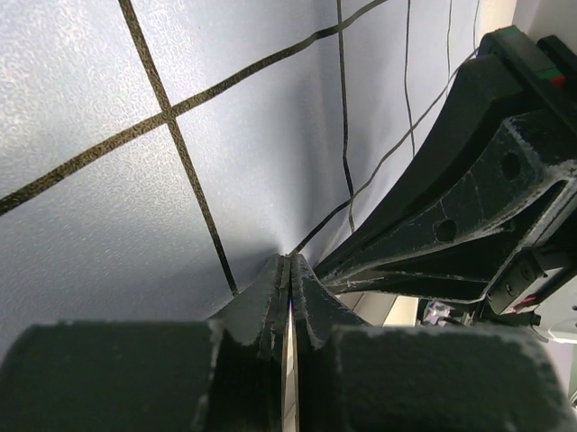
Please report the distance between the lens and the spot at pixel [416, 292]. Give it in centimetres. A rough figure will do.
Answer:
17
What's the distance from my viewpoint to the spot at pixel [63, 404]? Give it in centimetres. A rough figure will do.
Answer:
3
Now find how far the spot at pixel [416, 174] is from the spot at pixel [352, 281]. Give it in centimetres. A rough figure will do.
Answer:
6
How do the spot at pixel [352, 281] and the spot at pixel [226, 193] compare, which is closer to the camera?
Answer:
spot at pixel [226, 193]
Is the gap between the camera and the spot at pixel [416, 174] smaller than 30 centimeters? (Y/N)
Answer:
Y.
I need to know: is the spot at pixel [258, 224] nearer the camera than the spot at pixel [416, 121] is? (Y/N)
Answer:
Y.
